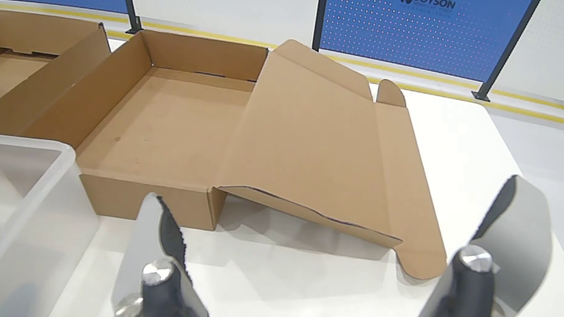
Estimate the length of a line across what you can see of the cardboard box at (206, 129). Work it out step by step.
True size ≈ 48.1 cm
Opposite edges: (58, 99), (423, 173)
Size in pixels = sqrt((423 - 58)^2 + (173 - 99)^2) = 372 px
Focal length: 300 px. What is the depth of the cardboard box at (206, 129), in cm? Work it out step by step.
Distance from the camera = focal length * true size / size in pixels = 300 * 48.1 / 372 = 38.8 cm
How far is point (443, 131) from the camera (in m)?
0.516
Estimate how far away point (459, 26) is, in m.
2.148
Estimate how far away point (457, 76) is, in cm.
244.4
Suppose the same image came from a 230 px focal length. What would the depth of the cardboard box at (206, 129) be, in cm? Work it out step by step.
Distance from the camera = focal length * true size / size in pixels = 230 * 48.1 / 372 = 29.7 cm
